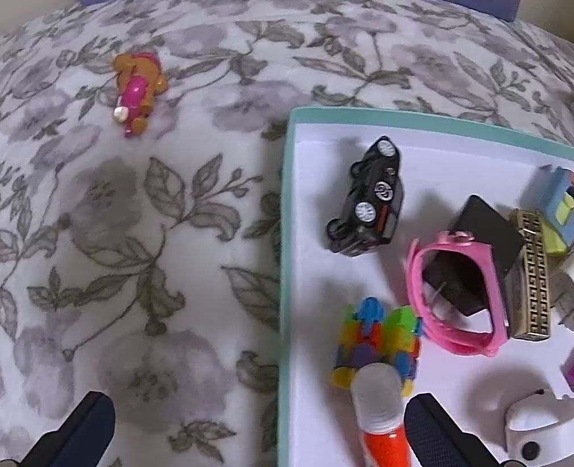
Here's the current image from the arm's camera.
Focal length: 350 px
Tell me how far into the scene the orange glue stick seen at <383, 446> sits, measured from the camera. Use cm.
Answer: The distance from the camera to the orange glue stick seen at <383, 446> is 11.6 cm.
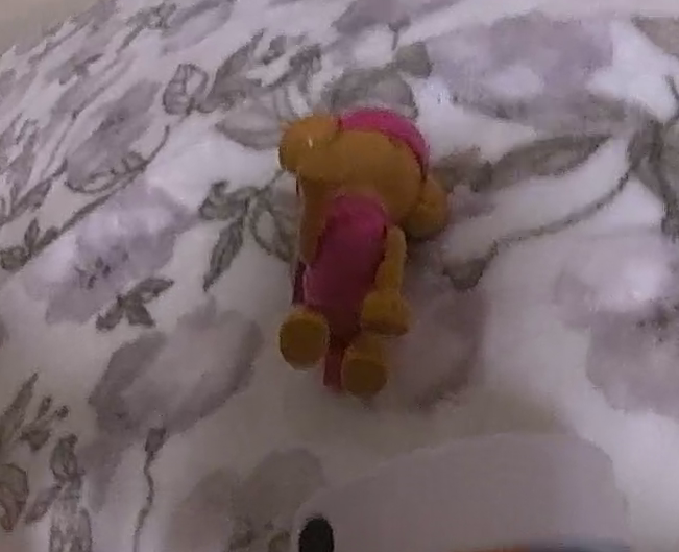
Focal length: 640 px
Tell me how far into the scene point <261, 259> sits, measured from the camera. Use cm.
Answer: The distance from the camera to point <261, 259> is 20.8 cm.
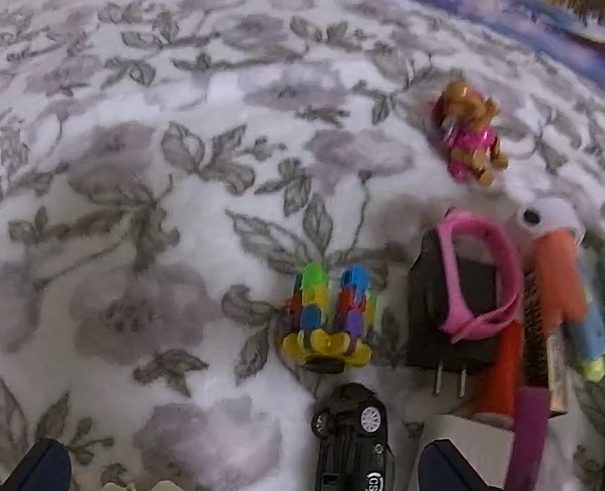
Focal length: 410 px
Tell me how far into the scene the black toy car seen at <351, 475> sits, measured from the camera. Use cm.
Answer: The distance from the camera to the black toy car seen at <351, 475> is 14.0 cm.
